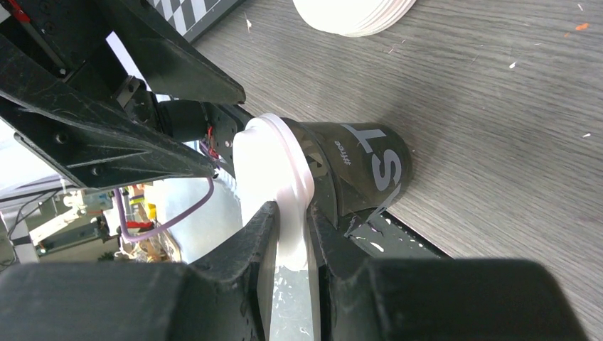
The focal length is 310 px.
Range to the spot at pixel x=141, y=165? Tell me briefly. 0.184 m, roughly.
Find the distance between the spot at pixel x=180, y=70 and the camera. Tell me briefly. About 0.205 m from the camera.
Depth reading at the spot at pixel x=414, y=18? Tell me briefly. 0.199 m or so.
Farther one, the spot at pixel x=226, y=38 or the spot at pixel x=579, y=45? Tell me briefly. The spot at pixel x=226, y=38 is farther.
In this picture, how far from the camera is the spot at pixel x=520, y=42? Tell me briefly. 0.160 m or so.
